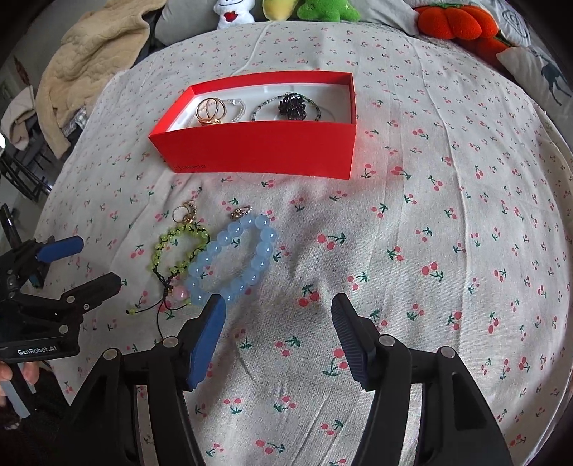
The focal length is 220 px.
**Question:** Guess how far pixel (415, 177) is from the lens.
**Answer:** 15.9 cm

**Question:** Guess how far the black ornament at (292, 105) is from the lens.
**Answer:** 15.8 cm

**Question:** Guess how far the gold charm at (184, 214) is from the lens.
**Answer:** 18.6 cm

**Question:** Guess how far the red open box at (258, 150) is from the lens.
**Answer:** 16.4 cm

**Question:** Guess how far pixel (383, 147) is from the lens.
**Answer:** 18.1 cm

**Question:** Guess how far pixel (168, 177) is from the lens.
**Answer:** 20.9 cm

